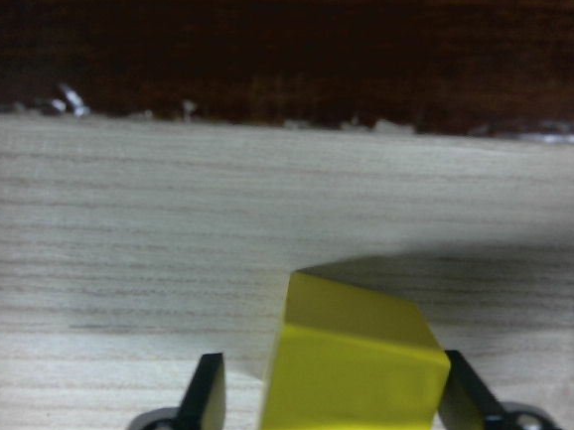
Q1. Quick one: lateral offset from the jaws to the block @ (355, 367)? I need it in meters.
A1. right 0.005 m

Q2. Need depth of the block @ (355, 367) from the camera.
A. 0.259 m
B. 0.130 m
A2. B.

